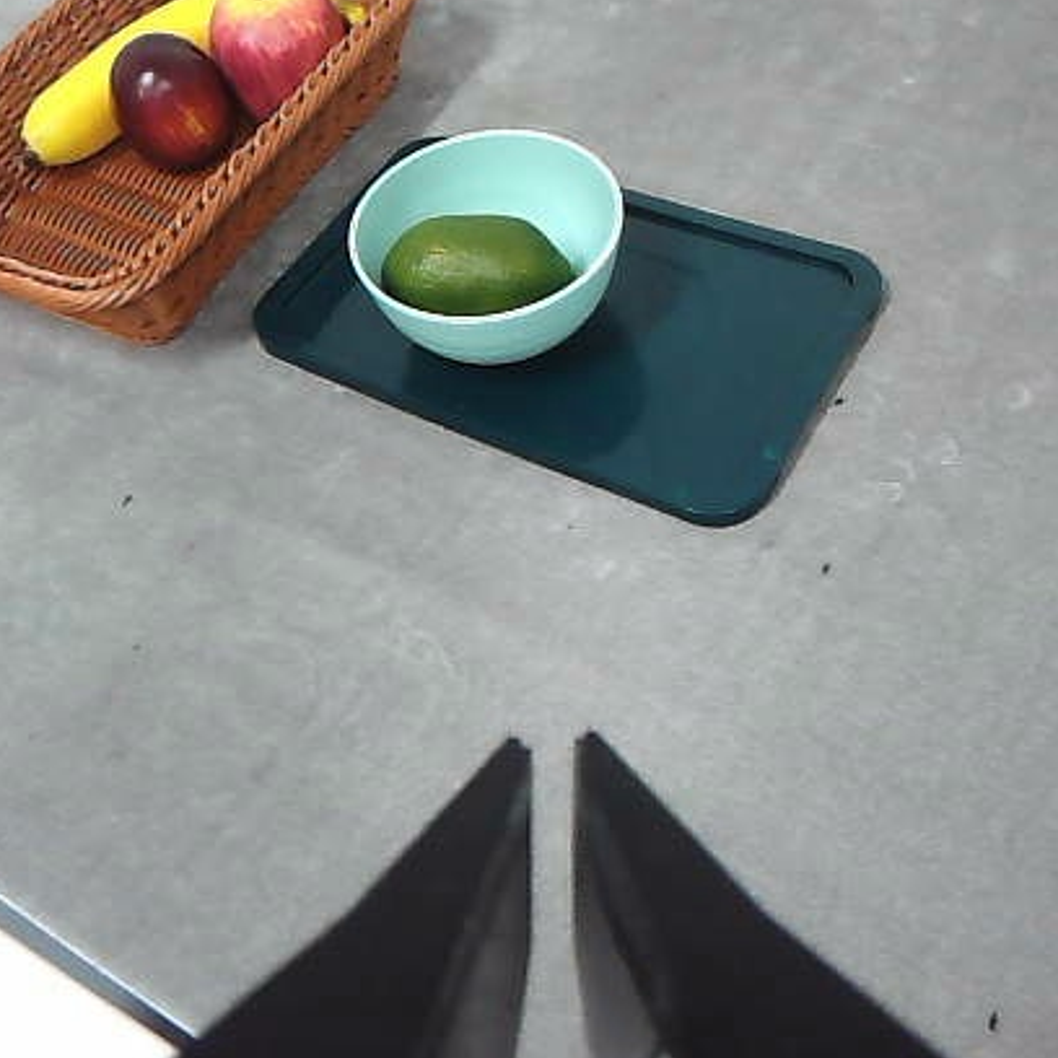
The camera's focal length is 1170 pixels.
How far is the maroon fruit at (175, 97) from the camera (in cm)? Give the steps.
True size ≈ 5.8 cm
Edge pixels: (131, 141), (212, 61)
Size in pixels = √((212 − 131)² + (141 − 61)²) = 114 px
Distance from the camera = focal length × true size / size in pixels = 1170 × 5.8 / 114 = 59.5 cm
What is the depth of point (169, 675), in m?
0.460
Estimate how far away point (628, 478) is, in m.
0.485
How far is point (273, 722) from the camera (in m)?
0.443
